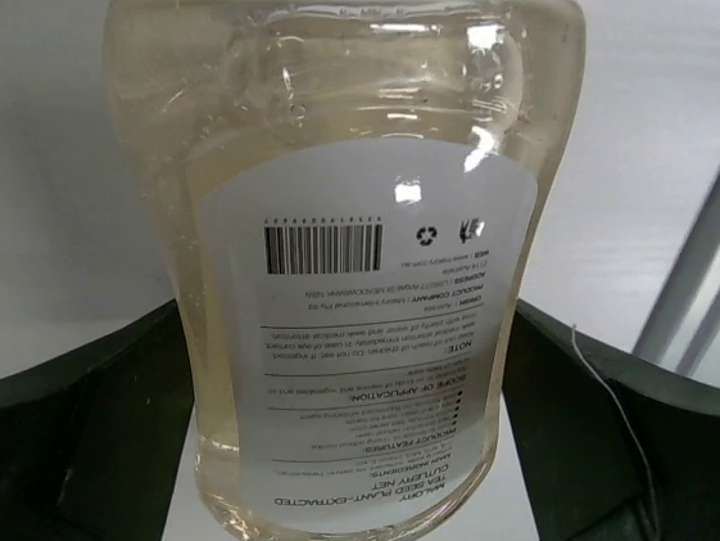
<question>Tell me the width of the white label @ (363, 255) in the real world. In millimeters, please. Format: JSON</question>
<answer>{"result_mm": 60}</answer>
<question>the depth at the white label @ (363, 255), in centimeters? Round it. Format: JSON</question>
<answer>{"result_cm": 9}</answer>
